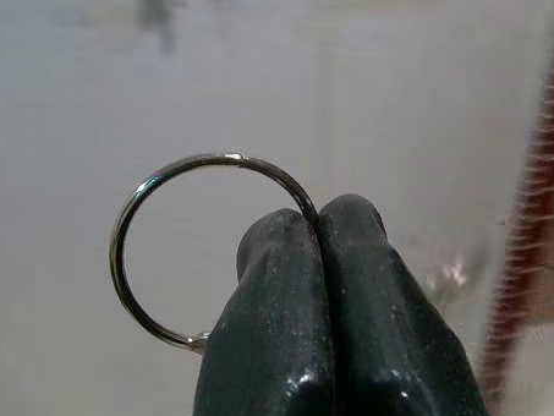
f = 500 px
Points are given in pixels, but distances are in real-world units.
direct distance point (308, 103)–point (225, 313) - 55.3 centimetres.
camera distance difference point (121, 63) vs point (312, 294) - 46.9 centimetres.
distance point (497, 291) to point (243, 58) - 56.2 centimetres.
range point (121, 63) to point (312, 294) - 52.8 centimetres.
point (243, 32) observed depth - 54.5 centimetres.
